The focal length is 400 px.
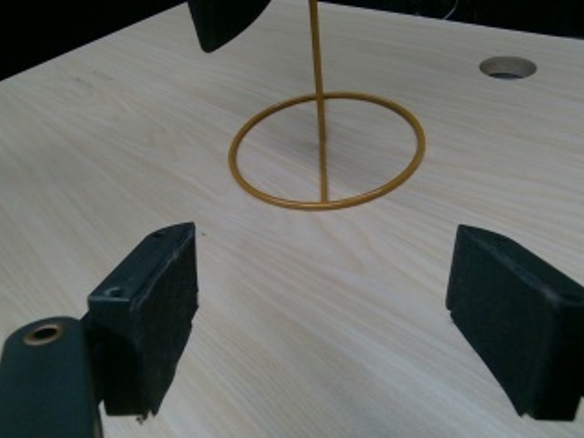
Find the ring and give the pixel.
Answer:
[327, 152]

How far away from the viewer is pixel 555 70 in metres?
0.36

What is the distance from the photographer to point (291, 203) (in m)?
0.28

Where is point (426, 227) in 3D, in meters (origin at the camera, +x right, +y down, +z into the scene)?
(0.085, 0.005, 0.254)

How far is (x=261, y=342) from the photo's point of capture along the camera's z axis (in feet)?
0.70

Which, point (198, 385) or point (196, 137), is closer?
point (198, 385)

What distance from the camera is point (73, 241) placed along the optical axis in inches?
11.50

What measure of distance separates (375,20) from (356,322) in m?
0.43

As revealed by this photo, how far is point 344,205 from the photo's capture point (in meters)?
0.28

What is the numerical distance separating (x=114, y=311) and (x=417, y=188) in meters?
0.25

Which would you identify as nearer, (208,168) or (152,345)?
(152,345)

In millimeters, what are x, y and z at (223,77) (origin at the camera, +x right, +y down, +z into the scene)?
(-78, -161, 449)

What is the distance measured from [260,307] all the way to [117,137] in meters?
0.26

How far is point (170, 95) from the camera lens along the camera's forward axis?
1.433 ft

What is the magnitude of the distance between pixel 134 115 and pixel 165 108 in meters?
0.03

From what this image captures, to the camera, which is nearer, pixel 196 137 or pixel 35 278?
pixel 35 278

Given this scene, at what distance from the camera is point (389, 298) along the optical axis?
0.726ft

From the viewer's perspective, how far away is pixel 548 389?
71 mm
